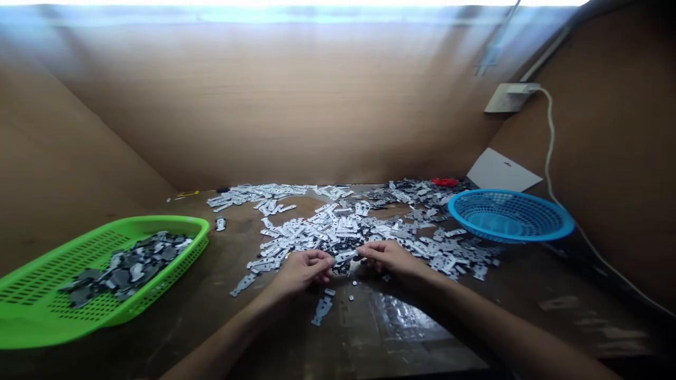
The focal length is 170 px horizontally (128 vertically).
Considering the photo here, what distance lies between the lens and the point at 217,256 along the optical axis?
410mm

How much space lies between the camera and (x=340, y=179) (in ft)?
2.250

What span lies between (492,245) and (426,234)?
0.159 metres

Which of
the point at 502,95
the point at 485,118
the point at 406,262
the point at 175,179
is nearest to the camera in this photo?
the point at 406,262

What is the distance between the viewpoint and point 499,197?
1.645ft

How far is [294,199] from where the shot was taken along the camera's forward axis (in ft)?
2.023

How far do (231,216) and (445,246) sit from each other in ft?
2.097

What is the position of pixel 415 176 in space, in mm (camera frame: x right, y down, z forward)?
(308, -70, 695)

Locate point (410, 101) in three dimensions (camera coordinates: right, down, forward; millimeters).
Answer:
(215, -359, 517)

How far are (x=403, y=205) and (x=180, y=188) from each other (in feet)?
2.814

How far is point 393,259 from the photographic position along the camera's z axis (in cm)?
29.6

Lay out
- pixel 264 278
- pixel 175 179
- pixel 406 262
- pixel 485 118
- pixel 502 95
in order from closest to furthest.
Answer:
1. pixel 406 262
2. pixel 264 278
3. pixel 502 95
4. pixel 485 118
5. pixel 175 179

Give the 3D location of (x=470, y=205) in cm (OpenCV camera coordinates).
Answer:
(40.9, 7.2, 52.8)

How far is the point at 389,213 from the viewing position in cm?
53.5

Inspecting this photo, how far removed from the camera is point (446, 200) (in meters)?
0.565

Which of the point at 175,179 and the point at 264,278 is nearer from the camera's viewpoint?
the point at 264,278

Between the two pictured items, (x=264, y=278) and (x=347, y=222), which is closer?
(x=264, y=278)

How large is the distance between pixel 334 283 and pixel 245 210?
1.366ft

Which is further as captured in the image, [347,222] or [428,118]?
[428,118]

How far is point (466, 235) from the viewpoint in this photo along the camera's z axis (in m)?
0.449

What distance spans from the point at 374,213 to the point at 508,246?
1.150ft

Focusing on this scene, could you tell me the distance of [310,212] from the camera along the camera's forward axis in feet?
1.790

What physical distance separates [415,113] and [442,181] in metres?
0.350
